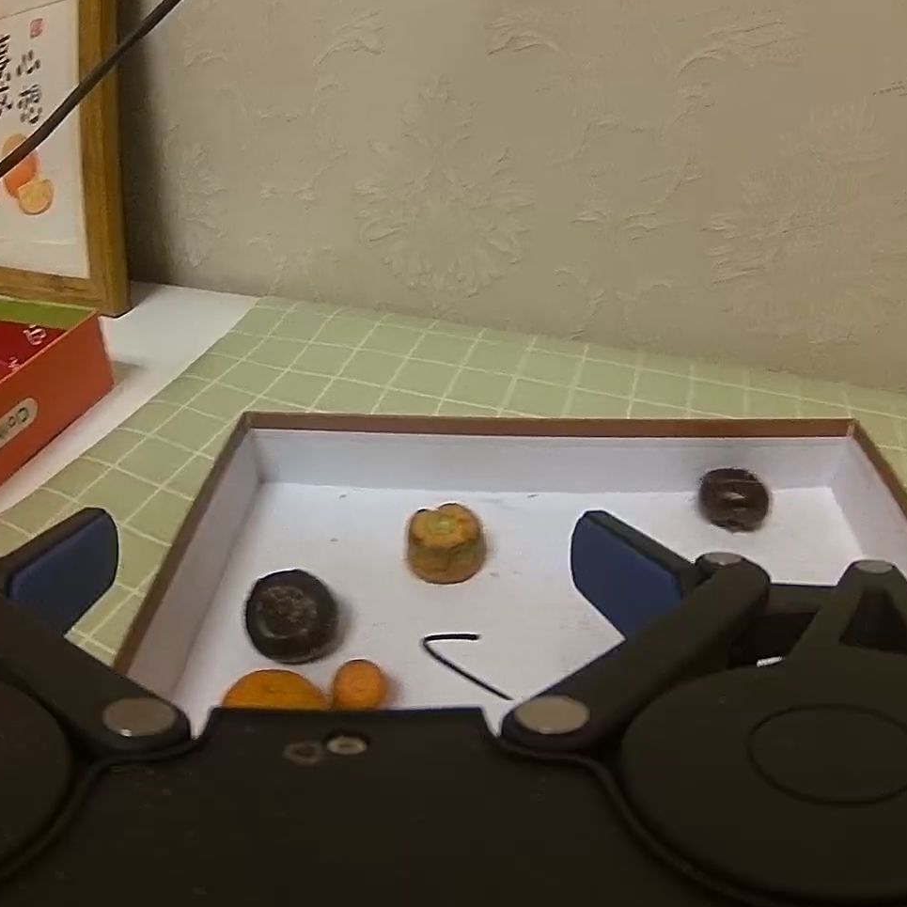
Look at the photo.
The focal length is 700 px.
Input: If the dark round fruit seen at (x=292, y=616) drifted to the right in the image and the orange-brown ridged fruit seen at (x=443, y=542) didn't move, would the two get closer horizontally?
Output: yes
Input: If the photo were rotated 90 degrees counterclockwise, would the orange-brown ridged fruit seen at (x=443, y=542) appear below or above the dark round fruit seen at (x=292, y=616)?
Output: above
